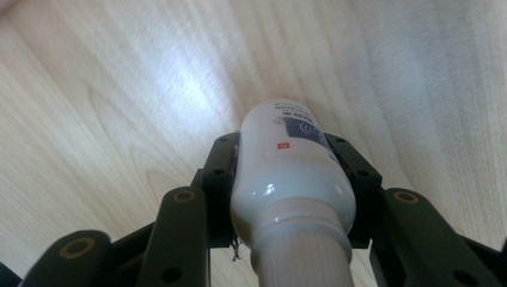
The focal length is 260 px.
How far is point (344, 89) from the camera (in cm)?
11.1
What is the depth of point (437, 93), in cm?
11.0
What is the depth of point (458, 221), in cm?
13.7
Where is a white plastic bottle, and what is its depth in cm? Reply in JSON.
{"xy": [293, 201], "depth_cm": 6.3}
